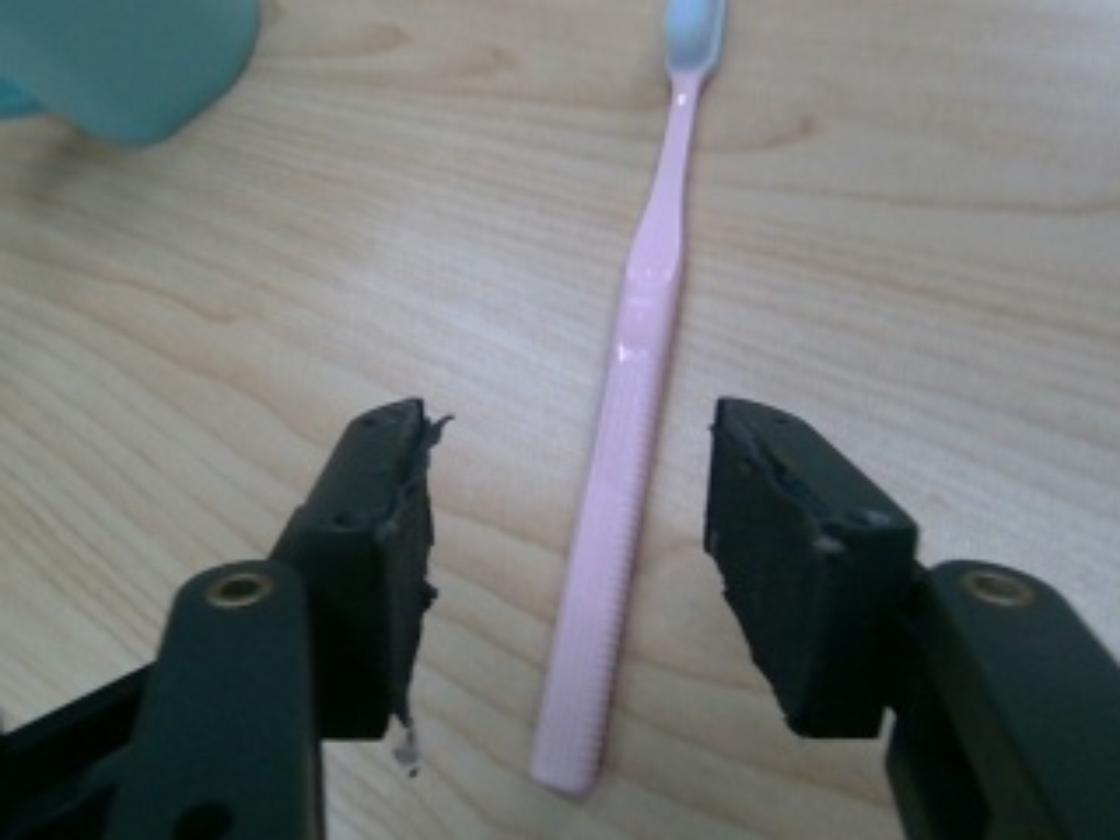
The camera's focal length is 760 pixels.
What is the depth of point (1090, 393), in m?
0.136
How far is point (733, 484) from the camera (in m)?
0.093
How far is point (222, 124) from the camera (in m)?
0.231
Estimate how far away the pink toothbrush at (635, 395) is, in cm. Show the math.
Real size ≈ 1.2 cm
Edge pixels: (603, 390), (658, 399)
Size in the image = sqrt((658 - 603)^2 + (399 - 390)^2) = 56 px
Depth = focal length * real size / size in the image = 760 * 1.2 / 56 = 16.3 cm
